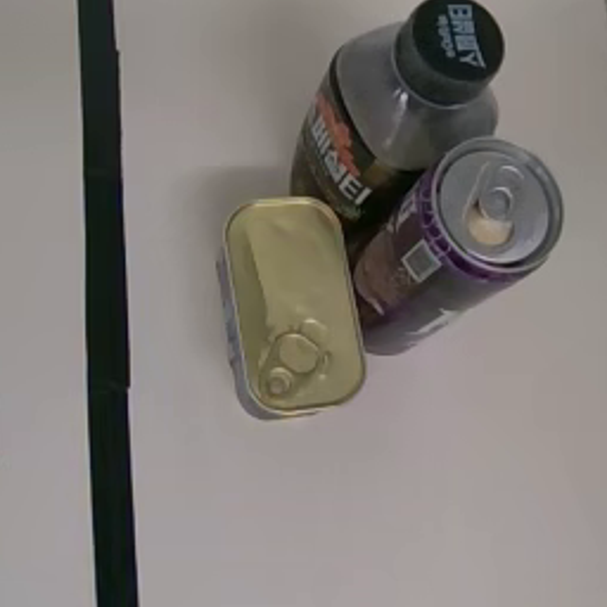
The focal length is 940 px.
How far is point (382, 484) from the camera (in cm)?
46.5
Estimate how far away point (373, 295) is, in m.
0.43
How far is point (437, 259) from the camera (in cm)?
35.6
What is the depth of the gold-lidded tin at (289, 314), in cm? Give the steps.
Actual size: about 10.0 cm
Edges: (269, 201), (307, 413)
Size in pixels = sqrt((307 - 269)^2 + (413 - 201)^2) = 215 px
Distance = focal length * actual size / size in pixels = 940 * 10.0 / 215 = 43.7 cm
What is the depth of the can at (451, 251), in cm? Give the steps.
Actual size: about 5.1 cm
Edges: (412, 189), (482, 299)
Size in pixels = sqrt((482 - 412)^2 + (299 - 189)^2) = 130 px
Distance = focal length * actual size / size in pixels = 940 * 5.1 / 130 = 36.9 cm
